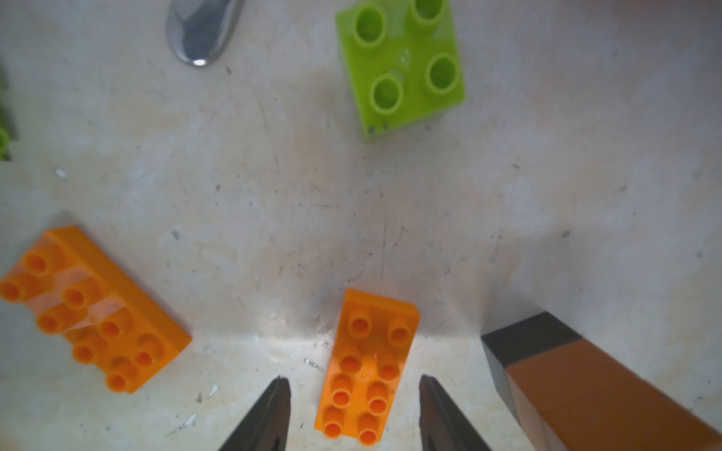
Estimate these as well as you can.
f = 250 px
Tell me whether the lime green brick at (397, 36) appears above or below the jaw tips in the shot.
Above.
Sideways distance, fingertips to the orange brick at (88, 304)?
104 millimetres to the left.
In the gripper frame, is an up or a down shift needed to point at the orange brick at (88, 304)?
Up.
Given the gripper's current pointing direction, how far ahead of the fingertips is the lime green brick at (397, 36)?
About 27 millimetres.
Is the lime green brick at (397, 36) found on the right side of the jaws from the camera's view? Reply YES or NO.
YES.
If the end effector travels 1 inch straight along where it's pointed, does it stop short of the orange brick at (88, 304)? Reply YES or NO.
NO.
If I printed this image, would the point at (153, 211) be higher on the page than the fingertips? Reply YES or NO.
YES.
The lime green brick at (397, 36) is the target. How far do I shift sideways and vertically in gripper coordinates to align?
11 millimetres to the right, then 104 millimetres up.
